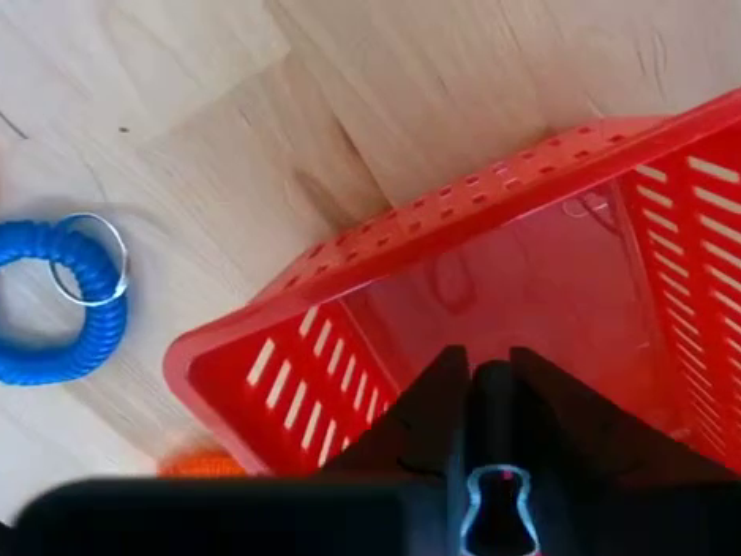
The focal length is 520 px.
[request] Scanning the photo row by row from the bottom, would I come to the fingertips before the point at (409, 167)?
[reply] Yes.
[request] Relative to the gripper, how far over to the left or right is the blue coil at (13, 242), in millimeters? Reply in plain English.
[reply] Taken left-right from the claw, the blue coil at (13, 242) is located 118 mm left.
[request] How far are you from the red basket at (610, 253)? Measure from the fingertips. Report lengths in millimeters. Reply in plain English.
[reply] The red basket at (610, 253) sits 62 mm from the gripper's fingertips.
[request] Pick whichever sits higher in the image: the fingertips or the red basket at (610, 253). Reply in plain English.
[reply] In the image, the red basket at (610, 253) appears higher than the fingertips.
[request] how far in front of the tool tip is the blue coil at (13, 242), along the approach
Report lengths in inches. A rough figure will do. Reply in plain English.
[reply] The remaining forward travel before the fingers are even with the blue coil at (13, 242) is 1 in.
